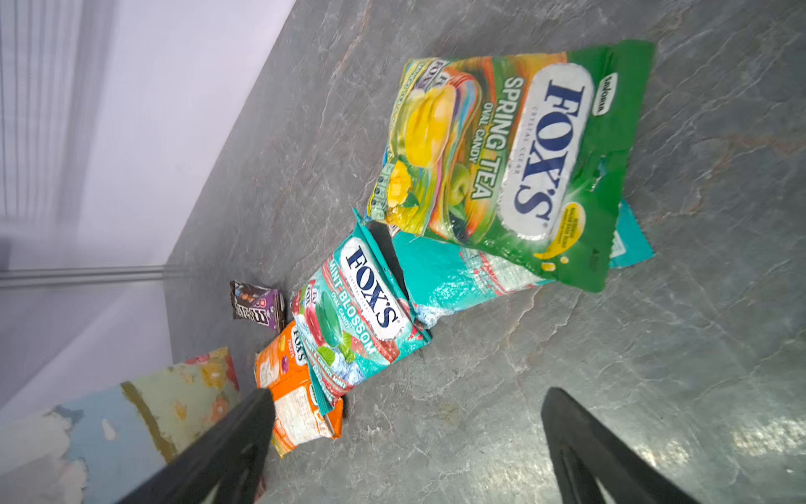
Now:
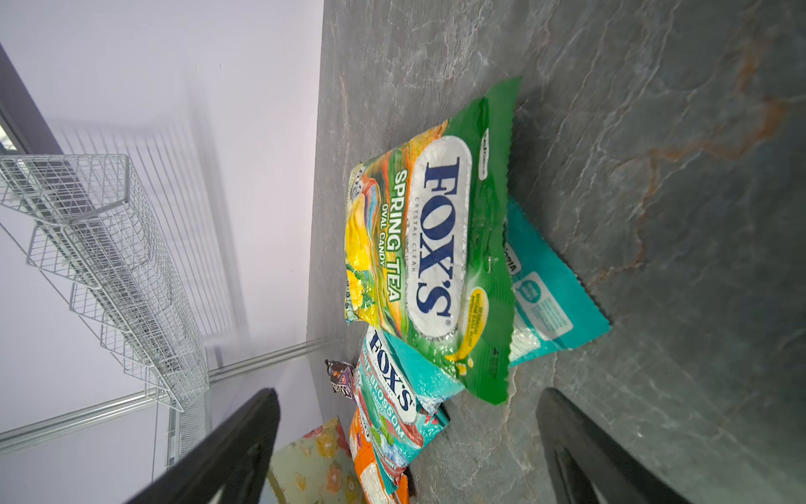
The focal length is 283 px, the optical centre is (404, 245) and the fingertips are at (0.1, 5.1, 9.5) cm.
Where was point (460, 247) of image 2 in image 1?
[570, 163]
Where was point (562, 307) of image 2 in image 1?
[620, 236]
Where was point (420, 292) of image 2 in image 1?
[521, 194]
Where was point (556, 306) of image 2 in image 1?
[617, 234]
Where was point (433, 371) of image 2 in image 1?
[465, 281]
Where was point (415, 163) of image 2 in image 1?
[534, 75]
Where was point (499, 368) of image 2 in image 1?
[599, 264]
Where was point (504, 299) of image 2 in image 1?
[610, 212]
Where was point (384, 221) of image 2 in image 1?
[486, 119]
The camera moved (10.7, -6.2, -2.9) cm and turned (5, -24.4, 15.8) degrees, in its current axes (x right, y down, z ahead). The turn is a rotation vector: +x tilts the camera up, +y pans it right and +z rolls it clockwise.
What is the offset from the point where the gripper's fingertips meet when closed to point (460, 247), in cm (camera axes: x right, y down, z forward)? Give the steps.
Match in image 1: (570, 163)
Lens distortion: small
With the camera's turn undone = (570, 163) rotated by (-5, 24.4, -15.8) degrees = (744, 80)
Shift in x = 744 − 460 = 284 px
Pixels from centre = 744 − 404 = 340 px
Depth = (focal length × move right − pixels from centre × move ahead) / shift = (283 × 10.7 − 340 × (-2.9)) / 284 = (3028.1 − (-986)) / 284 = 4014.1 / 284 = 14.1 cm
Right of the camera = (x − centre x) × depth / focal length = (460 − 404) × 14.1 / 283 = 2.8 cm
Down from the camera = (y − centre y) × depth / focal length = (247 − 245) × 14.1 / 283 = 0.1 cm
From the fingertips = (right, down, depth) − fingertips = (2.8, 0.1, 14.1) − (0.1, 5.1, 9.5) = (2.7, -5.0, 4.6) cm
Between the fingers? no
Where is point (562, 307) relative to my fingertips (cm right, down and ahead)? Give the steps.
Match in image 1: (620, 236)
Lens distortion: small
With the camera's turn undone = (620, 236) rotated by (-5, 24.4, -15.8) degrees = (904, 143)
Shift in x = 904 − 562 = 342 px
Pixels from centre = 904 − 404 = 500 px
Depth = (focal length × move right − pixels from centre × move ahead) / shift = (283 × 10.7 − 500 × (-2.9)) / 342 = (3028.1 − (-1450)) / 342 = 4478.1 / 342 = 13.1 cm
Right of the camera ≈ 7.3 cm
Down from the camera ≈ 2.7 cm
From the fingertips = (right, down, depth) − fingertips = (7.3, 2.7, 13.1) − (0.1, 5.1, 9.5) = (7.2, -2.4, 3.6) cm
Between the fingers? no
